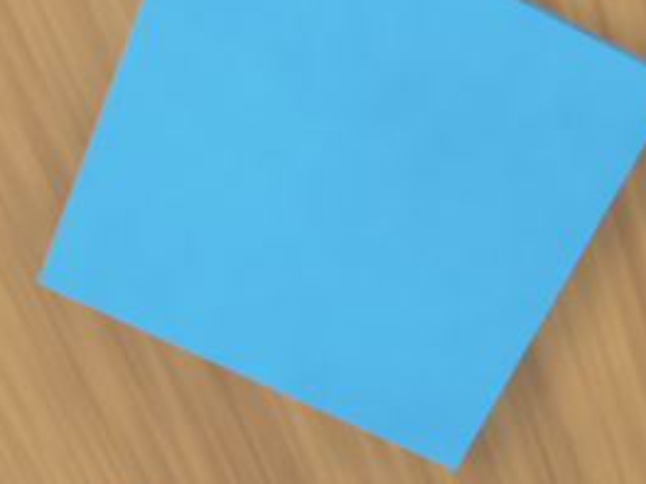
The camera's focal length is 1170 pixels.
What depth does the camera see the tile @ (345,160) at? A rough figure will do.
About 25 cm.

I'd like to know the distance between the tile @ (345,160) and the surface at (455,335). A rough figure will do.
About 5 cm.

Give an estimate of the distance between the surface at (251,234) and the surface at (490,136). A rough figure will do.
About 6 cm.

Say the depth of the surface at (490,136). A rough figure will do.
About 24 cm.

What is the depth value of the surface at (18,116)? A rough figure will do.
About 26 cm.

Tell me the distance between the camera and the surface at (455,335). A rough figure will do.
About 26 cm.

Give me the depth of the surface at (558,222). A rough figure will do.
About 24 cm.

